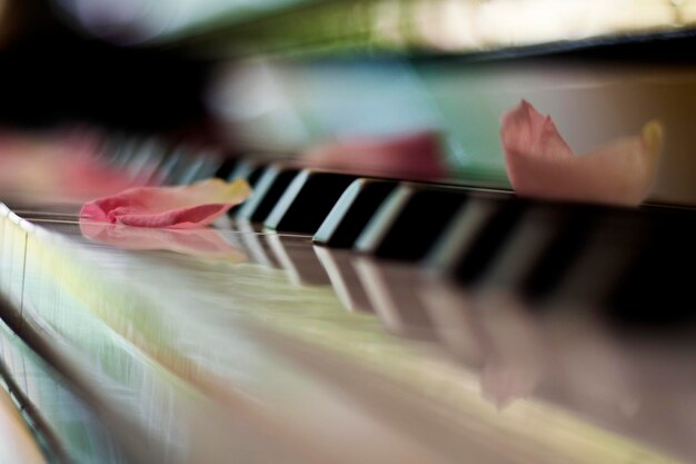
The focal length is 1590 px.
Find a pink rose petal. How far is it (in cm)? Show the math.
Pixel: (169, 204)
Endpoints: (80, 215), (249, 193)
Size in pixels = sqrt((249 - 80)**2 + (215 - 193)**2) = 170 px
Actual size ~ 4.5 cm
Depth = focal length * actual size / size in pixels = 1590 * 4.5 / 170 = 42.1 cm
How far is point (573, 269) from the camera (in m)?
0.284
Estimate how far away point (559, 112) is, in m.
0.460
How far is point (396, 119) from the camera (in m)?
0.603
